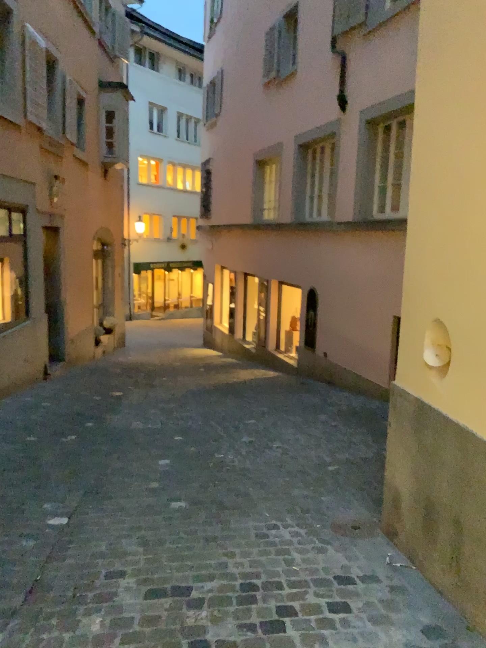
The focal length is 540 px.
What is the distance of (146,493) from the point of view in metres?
3.71

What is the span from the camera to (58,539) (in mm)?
3021

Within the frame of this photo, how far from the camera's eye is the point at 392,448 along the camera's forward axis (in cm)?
296

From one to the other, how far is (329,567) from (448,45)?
8.23ft

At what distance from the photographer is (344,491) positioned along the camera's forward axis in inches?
146

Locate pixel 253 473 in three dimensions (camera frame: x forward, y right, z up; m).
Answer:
(4.09, 0.08, -1.18)

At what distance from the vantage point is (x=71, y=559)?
9.18 ft

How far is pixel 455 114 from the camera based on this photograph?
2.36 metres

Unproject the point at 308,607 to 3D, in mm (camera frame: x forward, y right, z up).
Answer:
(2344, 290, -1261)

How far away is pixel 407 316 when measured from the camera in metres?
2.85

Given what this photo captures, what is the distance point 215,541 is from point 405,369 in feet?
4.58

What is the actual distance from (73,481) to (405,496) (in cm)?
238

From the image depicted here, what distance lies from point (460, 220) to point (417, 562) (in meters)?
1.67

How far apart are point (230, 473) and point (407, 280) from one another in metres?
2.11

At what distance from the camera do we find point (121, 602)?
7.90ft

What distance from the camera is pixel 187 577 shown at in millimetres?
2605

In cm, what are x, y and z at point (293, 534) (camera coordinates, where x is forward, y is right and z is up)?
(305, 29, -123)
